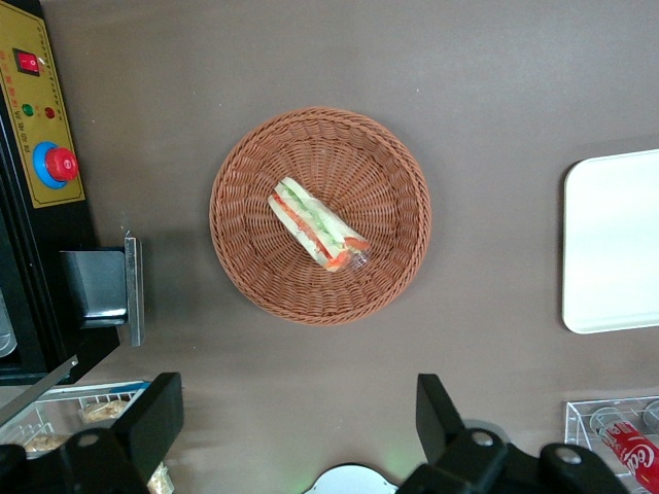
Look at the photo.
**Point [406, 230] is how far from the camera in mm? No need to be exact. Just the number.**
554

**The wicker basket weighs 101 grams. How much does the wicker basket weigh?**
101 grams

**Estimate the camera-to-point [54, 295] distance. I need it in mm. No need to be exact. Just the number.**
496

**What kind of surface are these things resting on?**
A plain grey surface

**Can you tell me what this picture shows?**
A wrapped sandwich sits in a round wicker basket on a grey surface, with a black and yellow control panel, a white tray, a red bottle or can and black gripper fingers around the edges.

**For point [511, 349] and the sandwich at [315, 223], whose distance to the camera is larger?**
point [511, 349]

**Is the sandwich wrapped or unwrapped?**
Wrapped in clear plastic

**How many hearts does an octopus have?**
An octopus has three hearts.

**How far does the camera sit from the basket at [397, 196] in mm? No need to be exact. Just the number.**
549

